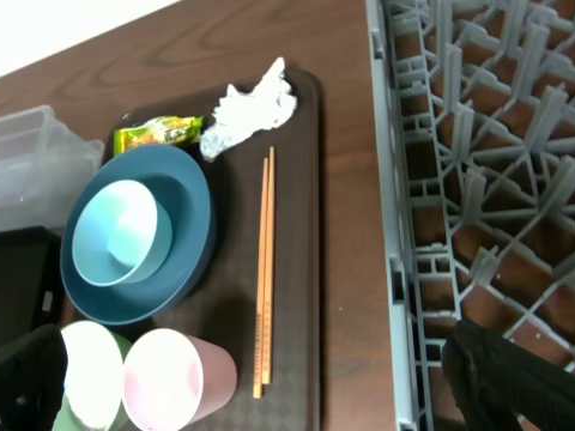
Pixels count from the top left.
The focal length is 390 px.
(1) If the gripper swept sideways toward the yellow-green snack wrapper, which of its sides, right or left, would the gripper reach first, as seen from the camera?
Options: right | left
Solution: right
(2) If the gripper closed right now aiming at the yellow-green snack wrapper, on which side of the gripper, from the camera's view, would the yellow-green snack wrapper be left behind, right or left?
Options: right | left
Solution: left
